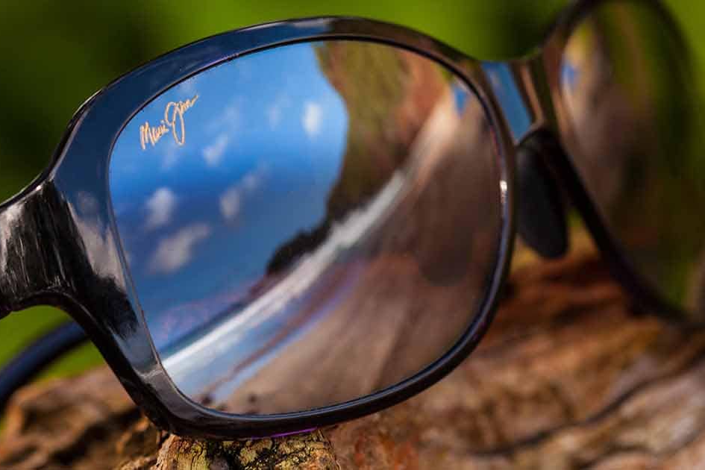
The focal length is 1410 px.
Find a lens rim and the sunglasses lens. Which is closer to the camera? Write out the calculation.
Lens rim: pixel (108, 258), depth: about 17.7 cm
Sunglasses lens: pixel (309, 224), depth: about 20.0 cm
Compare the depths: 17.7 < 20.0
Answer: lens rim
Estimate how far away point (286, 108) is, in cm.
19.7
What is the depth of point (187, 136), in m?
0.186
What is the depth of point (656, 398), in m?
0.234
